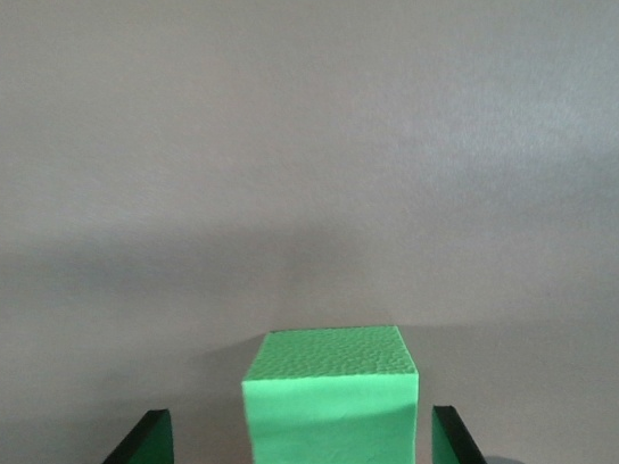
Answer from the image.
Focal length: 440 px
Operator: Would the gripper have to move left or right to meet the green block at pixel <330, 395>?
Robot: right
Operator: please estimate depth for the green block at pixel <330, 395>
Report lengths in inches.
Robot: 5.9
Operator: In the wrist cam, what up/down offset separates the end effector's pointing axis from the green block at pixel <330, 395> (inches)?
Robot: up by 0.6
